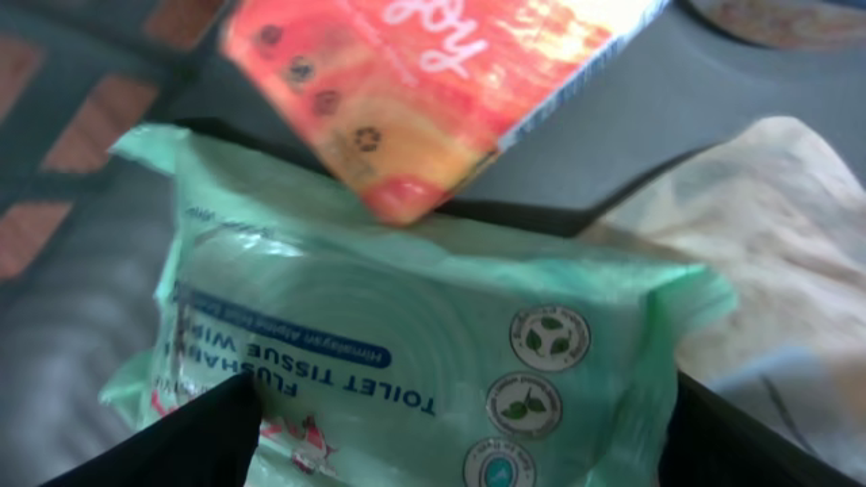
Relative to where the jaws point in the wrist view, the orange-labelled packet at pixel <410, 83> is six centimetres up.
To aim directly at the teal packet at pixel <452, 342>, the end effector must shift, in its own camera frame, up.
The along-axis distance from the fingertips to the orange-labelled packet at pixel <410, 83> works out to two centimetres.
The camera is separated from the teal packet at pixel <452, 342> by nine centimetres.
